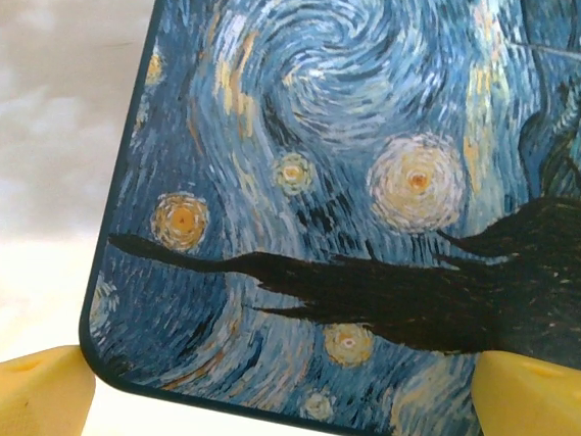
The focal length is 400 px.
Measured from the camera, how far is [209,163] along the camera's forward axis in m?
0.090

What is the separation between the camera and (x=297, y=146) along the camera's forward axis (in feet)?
0.301

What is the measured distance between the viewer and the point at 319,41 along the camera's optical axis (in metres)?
0.093

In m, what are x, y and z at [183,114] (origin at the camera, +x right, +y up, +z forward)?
(-0.024, 0.023, 0.090)

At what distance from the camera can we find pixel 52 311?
15.9 centimetres

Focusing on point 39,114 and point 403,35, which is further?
point 39,114

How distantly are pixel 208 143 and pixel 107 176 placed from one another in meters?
0.091

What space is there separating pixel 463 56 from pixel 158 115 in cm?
7.3

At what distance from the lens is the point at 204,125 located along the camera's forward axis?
0.090m

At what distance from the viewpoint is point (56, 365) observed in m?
0.078

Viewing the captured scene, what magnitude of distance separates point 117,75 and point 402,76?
121mm

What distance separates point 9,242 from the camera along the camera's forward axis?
158mm

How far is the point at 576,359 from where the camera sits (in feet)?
0.317

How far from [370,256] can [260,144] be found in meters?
0.036

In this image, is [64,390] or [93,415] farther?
[93,415]

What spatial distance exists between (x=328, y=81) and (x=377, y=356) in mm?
64

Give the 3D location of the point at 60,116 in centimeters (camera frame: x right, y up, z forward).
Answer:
(-9.4, 4.1, 16.1)

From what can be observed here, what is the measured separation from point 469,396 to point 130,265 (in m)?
0.083

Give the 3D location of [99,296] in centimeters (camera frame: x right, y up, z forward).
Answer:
(-4.3, -1.8, 8.8)

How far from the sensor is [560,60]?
3.89 inches

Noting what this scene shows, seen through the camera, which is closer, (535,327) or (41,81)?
(535,327)
